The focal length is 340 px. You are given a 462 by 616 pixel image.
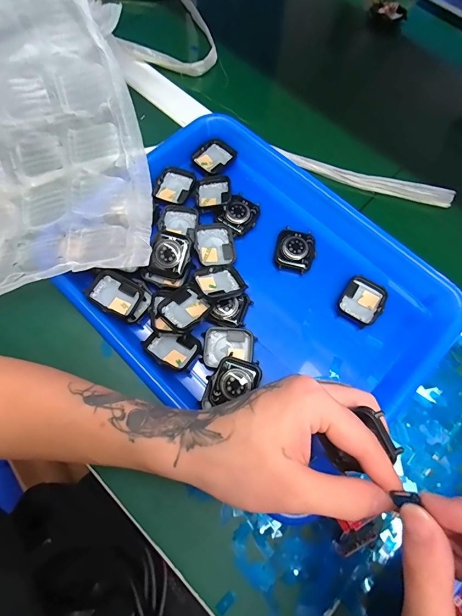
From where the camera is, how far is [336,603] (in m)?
0.247

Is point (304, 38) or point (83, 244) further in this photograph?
point (304, 38)

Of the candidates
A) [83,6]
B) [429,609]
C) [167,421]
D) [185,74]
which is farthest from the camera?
[185,74]

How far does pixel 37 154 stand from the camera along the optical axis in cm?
31.9

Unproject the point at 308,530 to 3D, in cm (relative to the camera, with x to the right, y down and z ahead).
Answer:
(6.1, 17.3, 26.4)

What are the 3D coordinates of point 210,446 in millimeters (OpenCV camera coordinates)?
(-11, 76, 186)

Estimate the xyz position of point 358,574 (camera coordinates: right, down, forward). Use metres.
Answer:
(0.095, 0.199, 0.253)

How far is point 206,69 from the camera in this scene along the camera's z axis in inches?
16.51

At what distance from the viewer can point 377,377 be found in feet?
0.977

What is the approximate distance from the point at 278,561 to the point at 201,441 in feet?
0.478

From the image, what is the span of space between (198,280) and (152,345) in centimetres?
7.1

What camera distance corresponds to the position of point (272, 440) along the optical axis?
0.586 feet

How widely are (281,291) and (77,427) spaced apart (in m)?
0.207

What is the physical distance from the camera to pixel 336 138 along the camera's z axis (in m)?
2.290

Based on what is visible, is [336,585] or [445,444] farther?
[445,444]

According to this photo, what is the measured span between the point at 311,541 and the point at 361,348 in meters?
0.161

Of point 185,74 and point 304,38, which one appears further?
point 304,38

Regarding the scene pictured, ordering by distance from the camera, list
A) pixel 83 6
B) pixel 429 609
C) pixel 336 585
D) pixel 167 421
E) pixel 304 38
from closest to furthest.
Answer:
pixel 429 609
pixel 167 421
pixel 336 585
pixel 83 6
pixel 304 38

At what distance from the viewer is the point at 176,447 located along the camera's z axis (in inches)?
7.59

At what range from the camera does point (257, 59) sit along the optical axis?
5.196 feet

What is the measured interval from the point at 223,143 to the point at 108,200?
14.9cm

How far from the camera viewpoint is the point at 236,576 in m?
0.253

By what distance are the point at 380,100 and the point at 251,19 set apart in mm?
1224
